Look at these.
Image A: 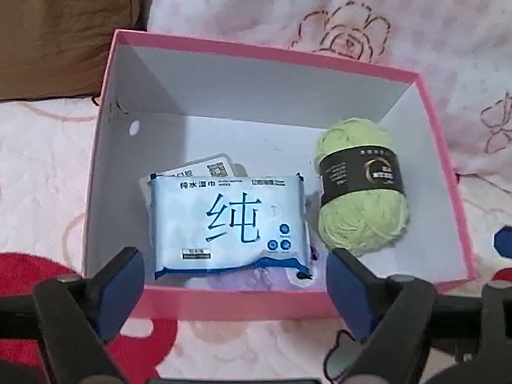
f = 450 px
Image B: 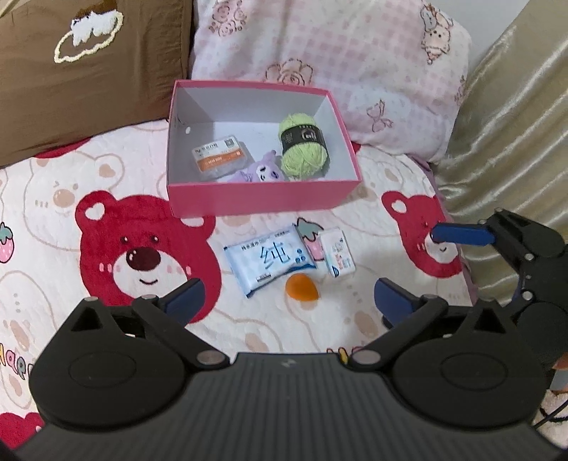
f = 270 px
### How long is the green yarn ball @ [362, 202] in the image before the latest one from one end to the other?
123 millimeters

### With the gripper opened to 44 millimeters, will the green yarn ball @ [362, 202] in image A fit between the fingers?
no

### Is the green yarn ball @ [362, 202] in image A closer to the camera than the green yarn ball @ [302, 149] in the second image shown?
yes

